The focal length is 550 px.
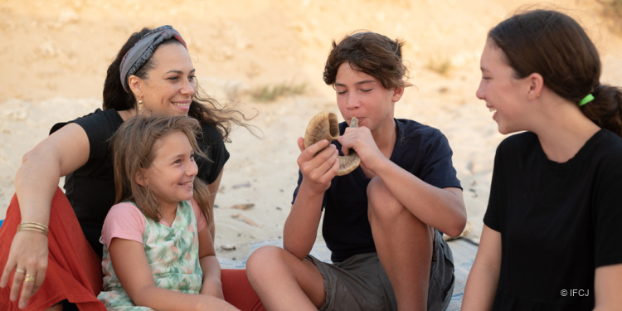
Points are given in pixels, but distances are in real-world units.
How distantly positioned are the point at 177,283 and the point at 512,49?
1855mm

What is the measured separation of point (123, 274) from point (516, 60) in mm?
1935

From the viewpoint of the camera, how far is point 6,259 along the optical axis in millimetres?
2318

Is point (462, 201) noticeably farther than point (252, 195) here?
No

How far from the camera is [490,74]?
2227 mm

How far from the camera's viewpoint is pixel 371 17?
39.6 feet

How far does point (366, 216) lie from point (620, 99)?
1.43m

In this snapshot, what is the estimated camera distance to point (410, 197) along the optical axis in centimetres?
255

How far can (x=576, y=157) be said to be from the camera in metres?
2.08

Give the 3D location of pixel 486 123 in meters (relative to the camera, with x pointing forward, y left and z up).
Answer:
(8.20, -2.62, 0.47)

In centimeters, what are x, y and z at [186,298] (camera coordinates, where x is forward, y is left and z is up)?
(248, 56, -65)

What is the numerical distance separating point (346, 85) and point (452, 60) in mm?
8873

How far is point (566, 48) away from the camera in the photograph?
2.05 metres

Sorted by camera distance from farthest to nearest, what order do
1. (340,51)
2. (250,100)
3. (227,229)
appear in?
(250,100) > (227,229) > (340,51)

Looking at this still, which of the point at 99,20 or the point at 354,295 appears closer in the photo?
the point at 354,295

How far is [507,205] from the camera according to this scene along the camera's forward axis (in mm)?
2357

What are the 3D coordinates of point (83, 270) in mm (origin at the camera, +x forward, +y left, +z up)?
(2477, 1028, -520)

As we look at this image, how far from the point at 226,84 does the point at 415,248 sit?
704cm

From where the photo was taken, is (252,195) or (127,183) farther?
(252,195)

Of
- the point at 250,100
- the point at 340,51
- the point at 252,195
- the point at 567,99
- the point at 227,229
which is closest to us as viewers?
the point at 567,99

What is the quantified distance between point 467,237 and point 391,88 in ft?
6.61

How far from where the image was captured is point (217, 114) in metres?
3.76

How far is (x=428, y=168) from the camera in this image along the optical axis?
2924 mm
